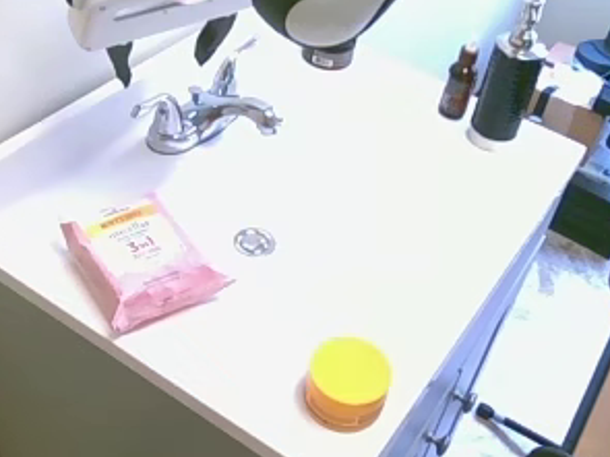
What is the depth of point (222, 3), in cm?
76.7
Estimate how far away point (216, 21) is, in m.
0.806
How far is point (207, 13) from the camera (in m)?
0.771
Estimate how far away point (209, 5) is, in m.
0.760
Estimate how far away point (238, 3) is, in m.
0.780
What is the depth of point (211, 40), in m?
0.835
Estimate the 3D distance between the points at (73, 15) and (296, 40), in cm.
22.4
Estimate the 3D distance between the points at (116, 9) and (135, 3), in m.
0.017
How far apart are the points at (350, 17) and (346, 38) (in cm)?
2.4
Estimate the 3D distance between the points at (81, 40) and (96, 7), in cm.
4.6
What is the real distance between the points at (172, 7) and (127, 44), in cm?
6.5
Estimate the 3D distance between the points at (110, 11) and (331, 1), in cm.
22.1
